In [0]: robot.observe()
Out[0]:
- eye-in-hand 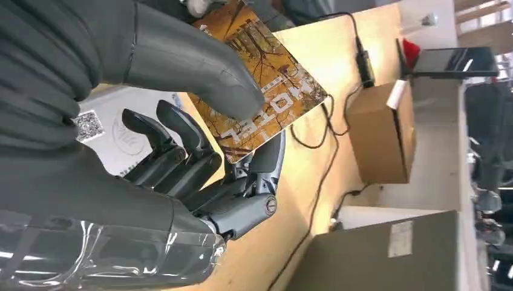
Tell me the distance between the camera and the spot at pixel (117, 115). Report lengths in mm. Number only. 238
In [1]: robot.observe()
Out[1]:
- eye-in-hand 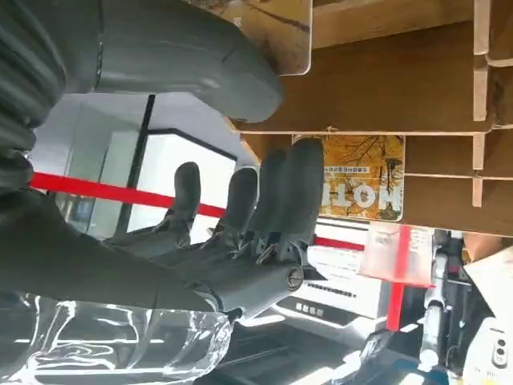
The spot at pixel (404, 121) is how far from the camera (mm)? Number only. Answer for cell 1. 124
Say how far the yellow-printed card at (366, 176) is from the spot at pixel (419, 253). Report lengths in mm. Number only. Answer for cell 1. 281
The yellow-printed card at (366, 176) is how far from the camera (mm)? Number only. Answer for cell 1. 154
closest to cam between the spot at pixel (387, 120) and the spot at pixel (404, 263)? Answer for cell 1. spot at pixel (387, 120)
